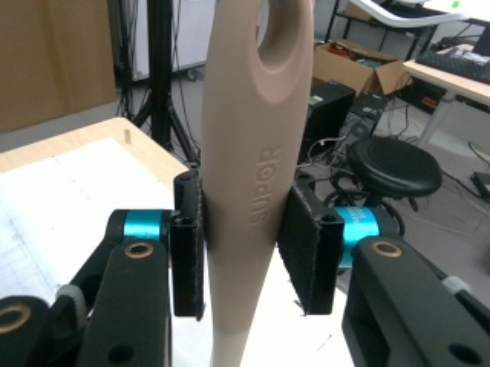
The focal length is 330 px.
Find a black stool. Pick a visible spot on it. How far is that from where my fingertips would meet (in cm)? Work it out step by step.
Where the fingertips would meet: pixel (233, 202), depth: about 11.2 cm
Black stool: pixel (395, 164), depth: about 111.5 cm
Forward = object depth - fingertip depth = 111.5 - 11.2 = 100.3 cm
Right of the fingertips: about 62.7 cm
Down from the fingertips: about -7.0 cm
Total distance = sqrt(forward^2 + right^2 + down^2) = sqrt(100.3^2 + 62.7^2 + (-7.0)^2) = 118.5 cm
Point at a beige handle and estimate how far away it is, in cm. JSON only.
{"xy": [253, 153], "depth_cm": 7.9}
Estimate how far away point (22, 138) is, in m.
1.79
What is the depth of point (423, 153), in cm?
117.0
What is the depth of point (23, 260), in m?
0.49
